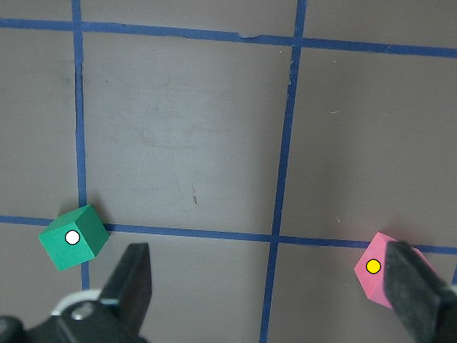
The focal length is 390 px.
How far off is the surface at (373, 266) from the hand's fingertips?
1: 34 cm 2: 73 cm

1

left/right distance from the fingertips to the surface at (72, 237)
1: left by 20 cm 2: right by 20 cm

1

